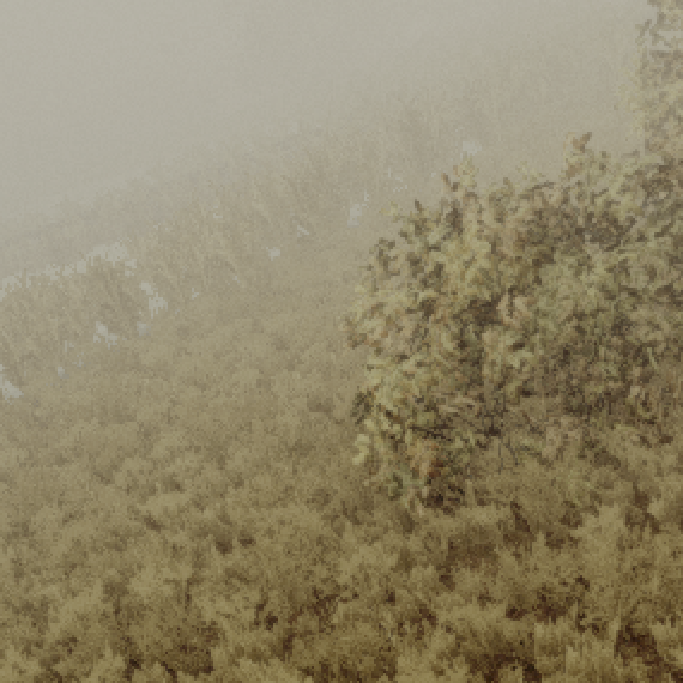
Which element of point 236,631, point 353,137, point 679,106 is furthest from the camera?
point 353,137

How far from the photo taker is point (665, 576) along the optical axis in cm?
510

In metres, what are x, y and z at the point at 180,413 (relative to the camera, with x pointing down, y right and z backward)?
(0.93, -2.07, -9.49)

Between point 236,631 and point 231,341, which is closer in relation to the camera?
point 236,631

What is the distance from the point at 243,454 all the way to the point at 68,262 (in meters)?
22.2

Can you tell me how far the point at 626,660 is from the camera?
16.6 ft

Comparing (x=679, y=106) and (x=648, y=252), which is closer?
(x=648, y=252)

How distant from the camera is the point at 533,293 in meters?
6.59

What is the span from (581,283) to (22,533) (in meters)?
7.08

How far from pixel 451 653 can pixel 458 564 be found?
45.4 inches

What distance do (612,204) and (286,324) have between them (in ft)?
20.0

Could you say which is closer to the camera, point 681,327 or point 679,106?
point 681,327

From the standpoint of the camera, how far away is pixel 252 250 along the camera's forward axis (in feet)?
53.2

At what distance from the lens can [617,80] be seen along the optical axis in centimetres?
1961

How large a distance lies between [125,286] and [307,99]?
30567 mm

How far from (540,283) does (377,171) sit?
12883 mm

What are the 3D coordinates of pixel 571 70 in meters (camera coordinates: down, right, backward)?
(-7.07, 5.91, -21.95)

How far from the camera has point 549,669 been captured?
15.6 ft

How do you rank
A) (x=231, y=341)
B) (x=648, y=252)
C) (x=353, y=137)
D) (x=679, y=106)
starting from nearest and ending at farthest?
(x=648, y=252) → (x=679, y=106) → (x=231, y=341) → (x=353, y=137)

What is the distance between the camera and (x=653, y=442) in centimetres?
621

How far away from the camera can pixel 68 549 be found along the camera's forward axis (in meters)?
7.34
